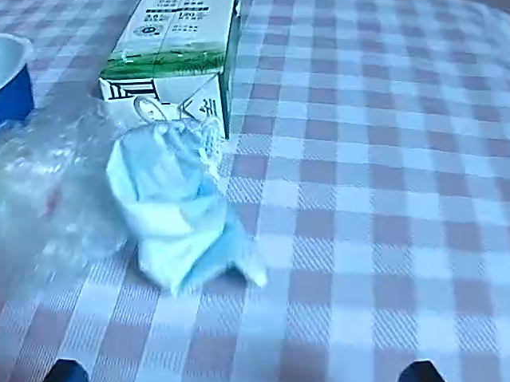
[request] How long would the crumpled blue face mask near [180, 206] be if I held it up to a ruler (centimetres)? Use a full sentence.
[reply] The longest visible dimension of the crumpled blue face mask near [180, 206] is 5.5 centimetres.
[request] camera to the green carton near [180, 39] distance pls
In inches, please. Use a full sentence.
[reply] The z-distance from the camera to the green carton near [180, 39] is 8.1 inches.
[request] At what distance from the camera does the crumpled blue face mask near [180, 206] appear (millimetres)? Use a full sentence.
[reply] The crumpled blue face mask near [180, 206] is at a depth of 153 millimetres.
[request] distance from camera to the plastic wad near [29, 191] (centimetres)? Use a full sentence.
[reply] The camera is separated from the plastic wad near [29, 191] by 14.8 centimetres.
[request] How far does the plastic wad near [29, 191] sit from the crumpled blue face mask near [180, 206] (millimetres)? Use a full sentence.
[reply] Between the crumpled blue face mask near [180, 206] and the plastic wad near [29, 191], the distance is 50 millimetres.
